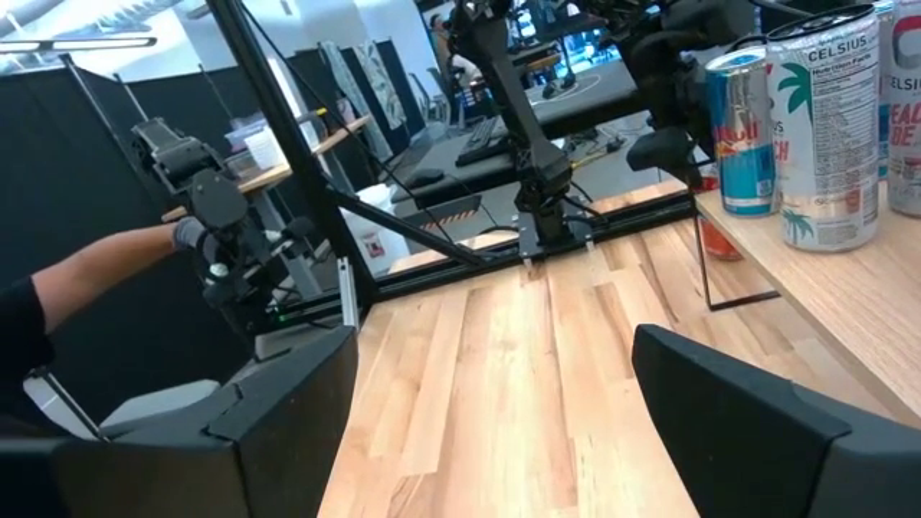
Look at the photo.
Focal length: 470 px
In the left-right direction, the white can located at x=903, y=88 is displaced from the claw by 281 millimeters right.
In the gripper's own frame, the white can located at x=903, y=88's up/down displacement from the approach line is 56 millimeters up.
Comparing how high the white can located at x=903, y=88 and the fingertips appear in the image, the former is higher.
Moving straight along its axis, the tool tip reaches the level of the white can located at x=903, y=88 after 227 millimeters.
